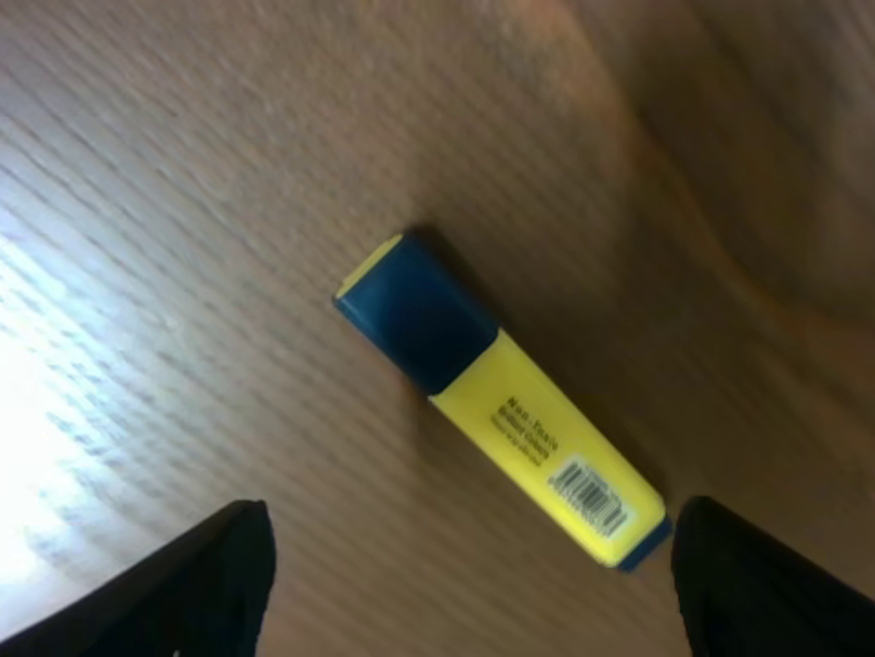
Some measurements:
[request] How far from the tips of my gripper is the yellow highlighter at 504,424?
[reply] 5.6 centimetres.
